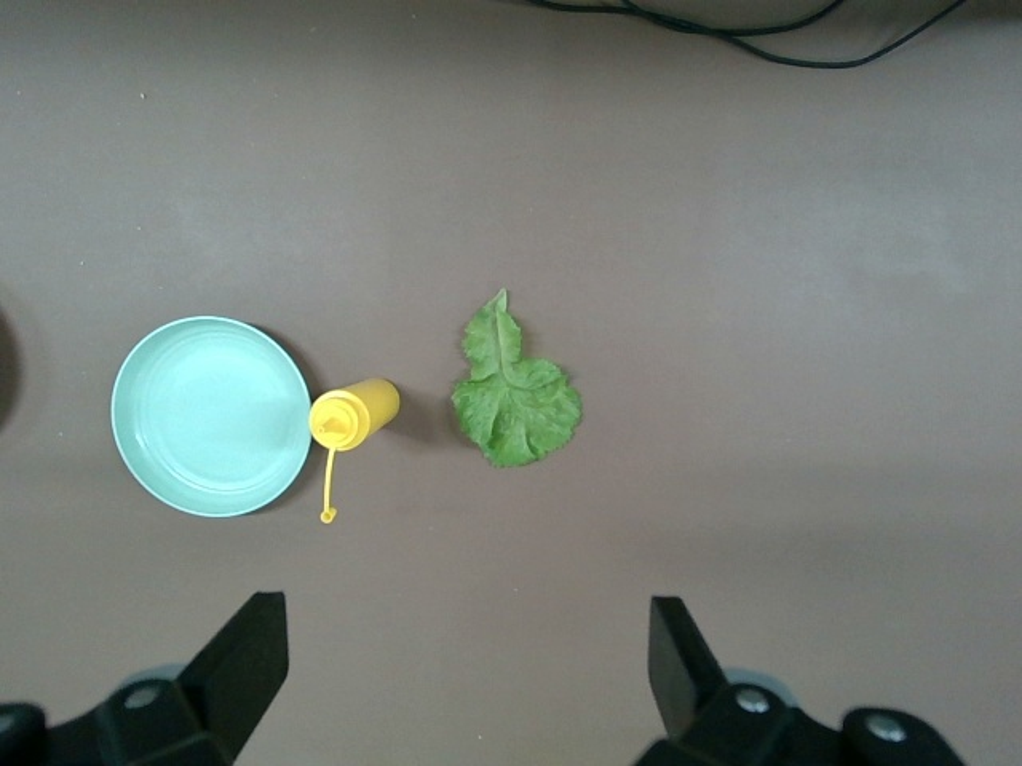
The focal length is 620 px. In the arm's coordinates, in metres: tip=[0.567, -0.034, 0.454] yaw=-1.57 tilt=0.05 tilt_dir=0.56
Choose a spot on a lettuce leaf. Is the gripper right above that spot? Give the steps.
Lettuce leaf: at (516, 406)
Going straight down, the gripper lands at: (511, 411)
Offset right in the image ≈ 0.005 m
Offset up in the image ≈ 0.006 m
Image right, in the arm's axes = (cos(yaw), sin(yaw)) = (cos(-1.57), sin(-1.57)) = (0.001, -1.000)
Image up, in the arm's axes = (-sin(yaw), cos(yaw)) = (1.000, 0.001)
Move = offset right · image right + offset up · image up = 0.005 · (0.001, -1.000) + 0.006 · (1.000, 0.001) = (0.006, -0.005) m
New position = tip + move = (0.567, -0.034) + (0.006, -0.005) = (0.573, -0.039) m
Length of the move = √(0.006² + (-0.005)²) = 0.008 m
Lined up (within 0.02 m)? 0.008 < 0.02, so yes
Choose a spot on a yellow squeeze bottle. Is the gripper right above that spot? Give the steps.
Yellow squeeze bottle: at (345, 415)
Going straight down, the gripper lands at: (511, 411)
Offset right in the image ≈ -0.122 m
Offset up in the image ≈ 0.015 m
Image right, in the arm's axes = (cos(yaw), sin(yaw)) = (cos(-1.57), sin(-1.57)) = (0.001, -1.000)
Image up, in the arm's axes = (-sin(yaw), cos(yaw)) = (1.000, 0.001)
Move = offset right · image right + offset up · image up = -0.122 · (0.001, -1.000) + 0.015 · (1.000, 0.001) = (0.015, 0.122) m
New position = tip + move = (0.567, -0.034) + (0.015, 0.122) = (0.582, 0.088) m
Length of the move = √(0.015² + 0.122²) = 0.123 m
Lined up (within 0.02 m)? 0.123 ≥ 0.02, so no
